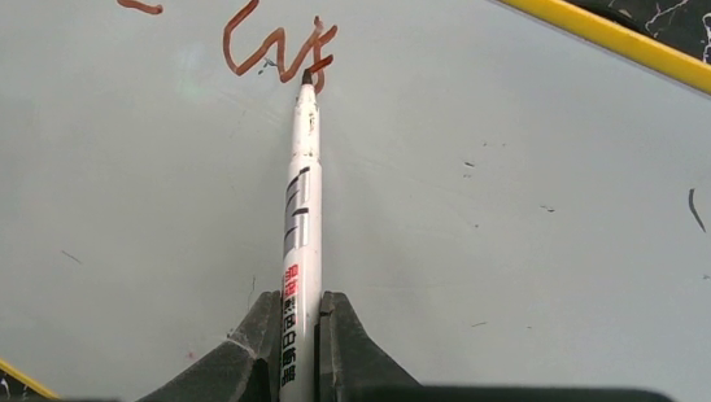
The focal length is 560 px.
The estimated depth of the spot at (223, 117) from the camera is twenty centimetres.
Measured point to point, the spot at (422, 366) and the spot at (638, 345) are seven centimetres apart.
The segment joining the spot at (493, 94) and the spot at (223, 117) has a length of nine centimetres.
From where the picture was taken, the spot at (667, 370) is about eighteen centimetres away.
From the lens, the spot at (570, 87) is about sixteen centimetres away.
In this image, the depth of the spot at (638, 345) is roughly eighteen centimetres.
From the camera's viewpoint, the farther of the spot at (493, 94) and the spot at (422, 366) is the spot at (422, 366).
